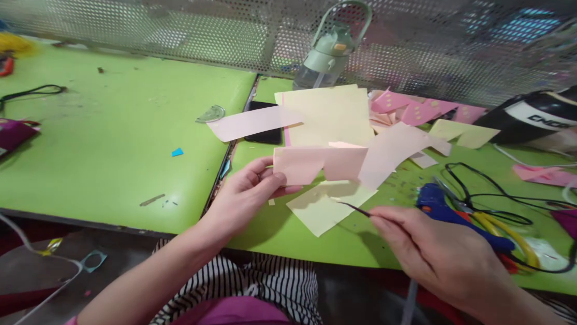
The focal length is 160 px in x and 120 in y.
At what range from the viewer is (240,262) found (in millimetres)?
476

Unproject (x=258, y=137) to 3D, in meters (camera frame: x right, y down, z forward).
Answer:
(-0.063, -0.067, 0.329)

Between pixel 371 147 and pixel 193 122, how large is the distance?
39.1 centimetres

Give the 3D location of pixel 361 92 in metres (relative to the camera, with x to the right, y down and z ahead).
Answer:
(0.176, -0.236, 0.462)

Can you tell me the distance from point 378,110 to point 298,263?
1.886ft

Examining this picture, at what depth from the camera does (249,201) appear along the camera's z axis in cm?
16.2

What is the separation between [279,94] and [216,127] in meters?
0.229

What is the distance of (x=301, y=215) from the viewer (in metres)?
0.267

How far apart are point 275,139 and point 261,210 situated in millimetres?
182

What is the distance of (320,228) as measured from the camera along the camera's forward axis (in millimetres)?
266

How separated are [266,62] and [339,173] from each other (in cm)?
48.0

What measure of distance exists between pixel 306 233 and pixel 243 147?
21.3cm

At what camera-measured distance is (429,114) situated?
49.2 cm

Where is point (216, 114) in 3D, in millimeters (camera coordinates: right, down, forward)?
(-161, -143, 335)

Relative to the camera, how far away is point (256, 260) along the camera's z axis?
489mm

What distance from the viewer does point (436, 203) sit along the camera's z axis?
0.345 metres

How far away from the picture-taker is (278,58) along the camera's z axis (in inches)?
18.33

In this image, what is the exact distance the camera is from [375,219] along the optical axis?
7.32 inches
